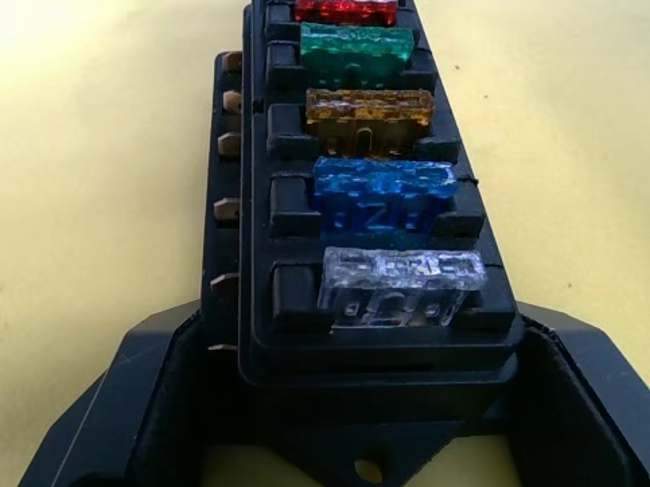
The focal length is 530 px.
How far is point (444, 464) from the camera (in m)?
0.084
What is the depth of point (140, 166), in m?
0.130
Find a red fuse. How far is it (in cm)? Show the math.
Position in the image: (318, 4)
Edges: (294, 4), (396, 9)
Span in pixels = √((396 − 294)² + (9 − 4)²) = 102 px
True span ≈ 2.2 cm
Distance = focal length × true span / span in pixels = 530 × 2.2 / 102 = 11.4 cm
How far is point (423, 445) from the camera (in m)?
0.076
